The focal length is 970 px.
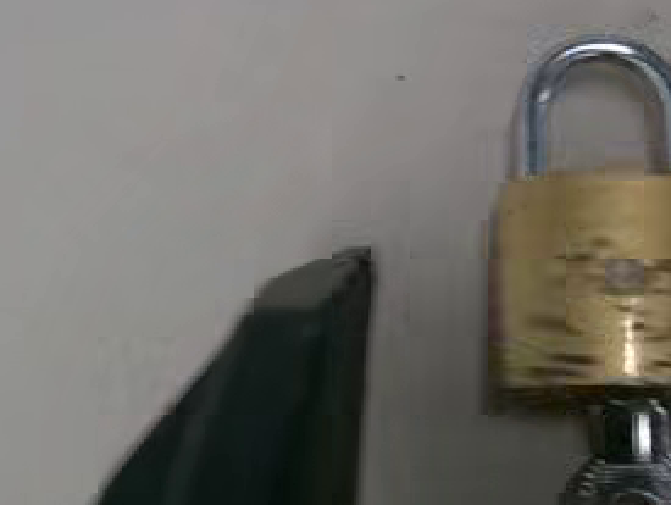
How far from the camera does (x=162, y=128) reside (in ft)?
0.386

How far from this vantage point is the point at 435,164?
0.355 ft

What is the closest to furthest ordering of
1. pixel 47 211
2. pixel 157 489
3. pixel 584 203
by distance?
pixel 157 489 < pixel 584 203 < pixel 47 211

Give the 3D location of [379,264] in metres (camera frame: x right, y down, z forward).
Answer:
(0.005, 0.001, 0.106)

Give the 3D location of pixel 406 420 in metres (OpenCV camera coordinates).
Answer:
(0.008, 0.017, 0.100)

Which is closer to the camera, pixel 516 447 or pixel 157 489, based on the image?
pixel 157 489

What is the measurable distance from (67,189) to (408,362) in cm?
4.6

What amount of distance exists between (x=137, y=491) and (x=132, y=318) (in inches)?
1.66

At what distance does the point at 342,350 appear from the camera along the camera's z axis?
0.091m

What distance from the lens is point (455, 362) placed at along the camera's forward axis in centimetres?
10.1

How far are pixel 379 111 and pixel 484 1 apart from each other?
18mm

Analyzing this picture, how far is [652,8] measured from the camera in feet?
0.350

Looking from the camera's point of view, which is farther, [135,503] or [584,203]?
[584,203]

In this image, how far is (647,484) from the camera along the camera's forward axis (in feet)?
0.304

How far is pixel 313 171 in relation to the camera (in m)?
0.111

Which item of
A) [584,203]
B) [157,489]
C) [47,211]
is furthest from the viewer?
[47,211]

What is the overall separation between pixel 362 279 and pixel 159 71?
40mm

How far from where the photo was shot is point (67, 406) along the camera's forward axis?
0.358 feet

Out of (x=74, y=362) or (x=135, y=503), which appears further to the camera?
(x=74, y=362)

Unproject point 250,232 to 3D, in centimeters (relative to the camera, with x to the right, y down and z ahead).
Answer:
(-0.9, -0.2, 11.1)

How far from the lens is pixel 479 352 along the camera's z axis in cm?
10.1
